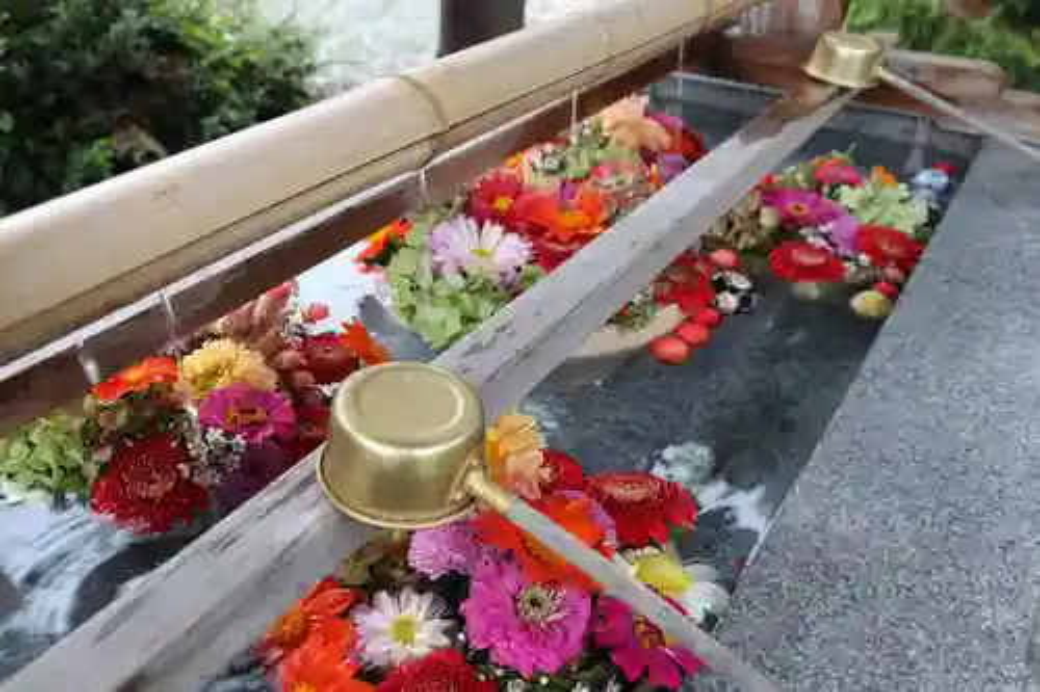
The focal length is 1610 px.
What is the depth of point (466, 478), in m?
0.744
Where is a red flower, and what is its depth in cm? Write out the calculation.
Position in the image: (537, 551)
Endpoints: (481, 537), (606, 539)
Size in the image = sqrt((606 - 481)^2 + (539 - 537)^2) = 125 px
True size: about 7.6 cm
Distance = focal length * true size / size in the image = 1610 * 7.6 / 125 = 97.9 cm
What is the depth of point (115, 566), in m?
1.006
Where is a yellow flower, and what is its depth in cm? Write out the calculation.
Position in the image: (227, 368)
Endpoints: (182, 364), (277, 375)
Size in the image = sqrt((277 - 182)^2 + (375 - 364)^2) = 96 px
True size: about 6.7 cm
Distance = focal length * true size / size in the image = 1610 * 6.7 / 96 = 112.4 cm
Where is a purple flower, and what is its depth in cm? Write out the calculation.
Position in the image: (525, 618)
Endpoints: (471, 589), (583, 649)
Size in the image = sqrt((583 - 471)^2 + (649 - 589)^2) = 127 px
True size: about 7.5 cm
Distance = focal length * true size / size in the image = 1610 * 7.5 / 127 = 95.1 cm
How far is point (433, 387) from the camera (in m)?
0.762
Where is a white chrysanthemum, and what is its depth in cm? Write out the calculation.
Position in the image: (400, 626)
Endpoints: (358, 636), (450, 620)
Size in the image = sqrt((450 - 358)^2 + (636 - 620)^2) = 93 px
True size: about 5.6 cm
Distance = focal length * true size / size in the image = 1610 * 5.6 / 93 = 96.9 cm
